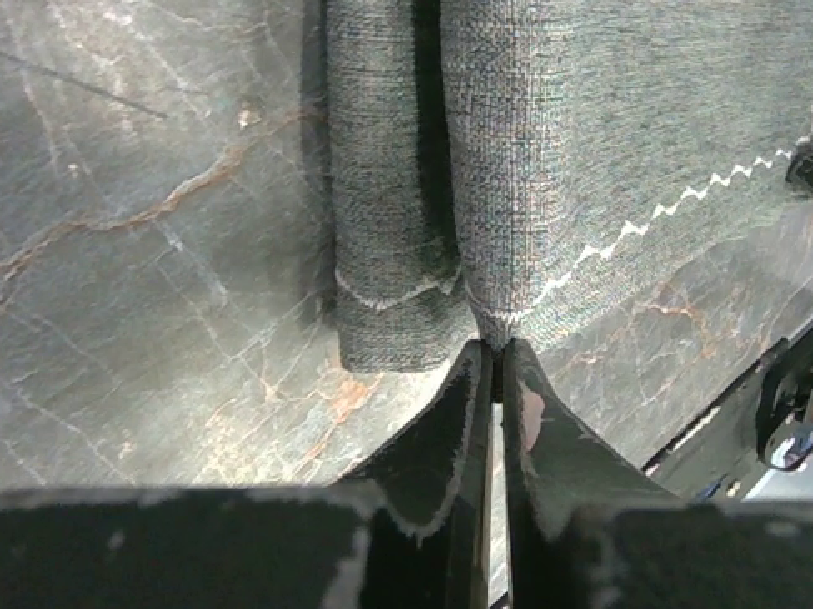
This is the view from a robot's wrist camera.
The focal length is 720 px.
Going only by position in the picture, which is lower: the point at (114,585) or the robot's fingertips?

In the picture, the point at (114,585) appears lower than the robot's fingertips.

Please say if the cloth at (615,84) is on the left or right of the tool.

I'd say right.

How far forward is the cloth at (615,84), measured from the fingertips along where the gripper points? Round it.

Something like 3 inches.

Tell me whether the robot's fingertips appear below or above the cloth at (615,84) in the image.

In the image, the robot's fingertips are below the cloth at (615,84).

